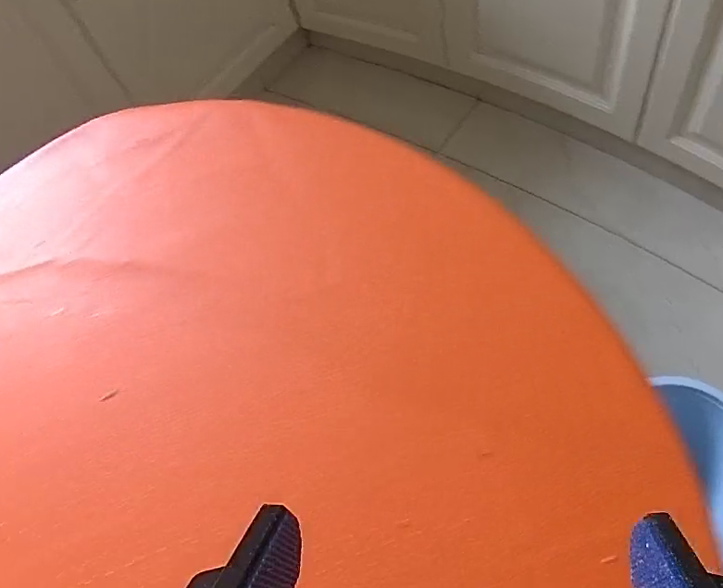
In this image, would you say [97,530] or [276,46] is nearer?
[97,530]

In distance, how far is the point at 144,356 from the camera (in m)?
0.230

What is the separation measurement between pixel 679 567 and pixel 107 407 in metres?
0.219

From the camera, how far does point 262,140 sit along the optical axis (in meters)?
0.265

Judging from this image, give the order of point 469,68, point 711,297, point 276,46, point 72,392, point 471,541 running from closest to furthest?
point 471,541, point 72,392, point 711,297, point 469,68, point 276,46

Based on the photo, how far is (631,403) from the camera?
17.7 centimetres

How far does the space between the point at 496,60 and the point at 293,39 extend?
1.686 feet

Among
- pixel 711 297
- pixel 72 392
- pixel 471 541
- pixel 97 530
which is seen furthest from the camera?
pixel 711 297

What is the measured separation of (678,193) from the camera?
3.101ft

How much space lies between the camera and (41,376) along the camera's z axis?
242mm

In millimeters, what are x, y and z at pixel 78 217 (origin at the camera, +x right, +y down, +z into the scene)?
(-151, -44, 278)

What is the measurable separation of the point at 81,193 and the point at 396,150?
0.172 m

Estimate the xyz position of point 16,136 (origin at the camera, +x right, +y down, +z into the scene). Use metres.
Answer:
(-0.583, -0.275, 0.812)

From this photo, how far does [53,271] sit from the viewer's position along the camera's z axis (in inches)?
10.50

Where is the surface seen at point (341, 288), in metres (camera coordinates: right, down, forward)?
(-0.008, -0.002, 0.221)

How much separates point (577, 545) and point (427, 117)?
42.17 inches

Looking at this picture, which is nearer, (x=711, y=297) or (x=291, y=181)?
(x=291, y=181)

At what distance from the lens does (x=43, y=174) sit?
0.998 ft

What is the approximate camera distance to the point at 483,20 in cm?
91.3

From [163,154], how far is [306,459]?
0.575ft

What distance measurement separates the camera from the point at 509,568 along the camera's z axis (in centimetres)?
16.4

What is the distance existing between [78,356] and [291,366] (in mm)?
108
